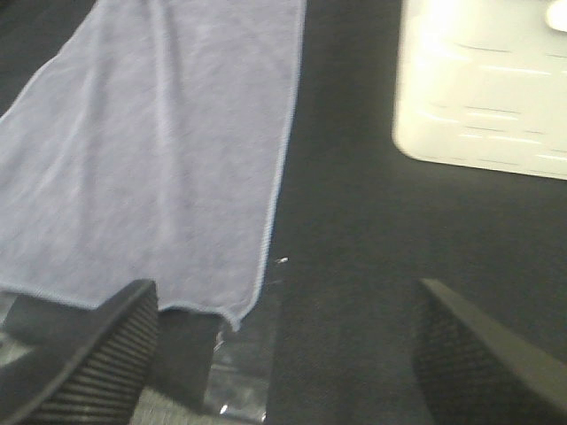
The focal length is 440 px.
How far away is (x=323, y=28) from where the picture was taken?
0.569 m

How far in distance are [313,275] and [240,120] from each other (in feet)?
0.643

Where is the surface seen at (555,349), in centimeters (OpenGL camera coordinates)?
(20.7, -11.6, -34.0)

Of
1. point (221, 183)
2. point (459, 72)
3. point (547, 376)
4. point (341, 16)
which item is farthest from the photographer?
point (341, 16)

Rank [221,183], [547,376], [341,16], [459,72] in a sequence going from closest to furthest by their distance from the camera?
[547,376] < [459,72] < [221,183] < [341,16]

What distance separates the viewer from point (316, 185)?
430mm

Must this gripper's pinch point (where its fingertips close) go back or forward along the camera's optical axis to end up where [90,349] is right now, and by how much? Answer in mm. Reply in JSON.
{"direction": "back", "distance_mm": 39}

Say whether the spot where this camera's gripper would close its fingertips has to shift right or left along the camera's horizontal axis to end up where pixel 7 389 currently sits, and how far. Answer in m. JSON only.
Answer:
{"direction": "left", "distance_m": 0.042}

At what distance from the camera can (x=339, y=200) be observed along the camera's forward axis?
0.420m

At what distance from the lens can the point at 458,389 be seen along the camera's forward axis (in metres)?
0.094

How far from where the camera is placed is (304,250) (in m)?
0.390

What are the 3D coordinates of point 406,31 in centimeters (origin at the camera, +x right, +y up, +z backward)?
(13.6, 18.5, -49.7)

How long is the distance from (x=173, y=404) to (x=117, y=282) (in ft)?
0.365

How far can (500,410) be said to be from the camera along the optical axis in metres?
0.077

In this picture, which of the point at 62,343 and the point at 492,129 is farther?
the point at 492,129

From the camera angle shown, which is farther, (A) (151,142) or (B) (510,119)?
(A) (151,142)

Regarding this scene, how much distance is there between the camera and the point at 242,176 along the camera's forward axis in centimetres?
43.7

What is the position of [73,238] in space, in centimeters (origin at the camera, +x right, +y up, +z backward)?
(-18.9, -3.7, -40.1)

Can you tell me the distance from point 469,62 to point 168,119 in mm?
303

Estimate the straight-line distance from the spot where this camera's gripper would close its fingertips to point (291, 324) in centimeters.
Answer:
24.3

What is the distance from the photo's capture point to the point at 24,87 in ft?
1.694

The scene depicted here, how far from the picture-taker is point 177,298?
366 millimetres

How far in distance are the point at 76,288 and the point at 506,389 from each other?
0.368 meters

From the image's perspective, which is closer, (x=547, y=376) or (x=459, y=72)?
(x=547, y=376)

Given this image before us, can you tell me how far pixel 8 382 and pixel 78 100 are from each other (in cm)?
49.0

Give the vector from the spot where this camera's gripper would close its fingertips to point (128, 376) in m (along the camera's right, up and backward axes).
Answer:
(-0.035, -0.009, 0.021)

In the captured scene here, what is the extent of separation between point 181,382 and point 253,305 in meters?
0.077
